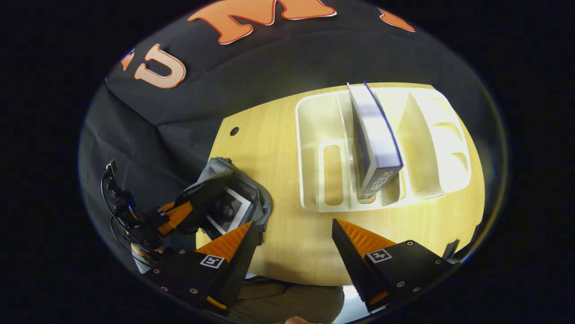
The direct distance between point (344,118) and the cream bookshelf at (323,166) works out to 6.3 inches.
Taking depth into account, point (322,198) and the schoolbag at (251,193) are 7.9 inches apart.
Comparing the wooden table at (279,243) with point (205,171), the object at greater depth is point (205,171).
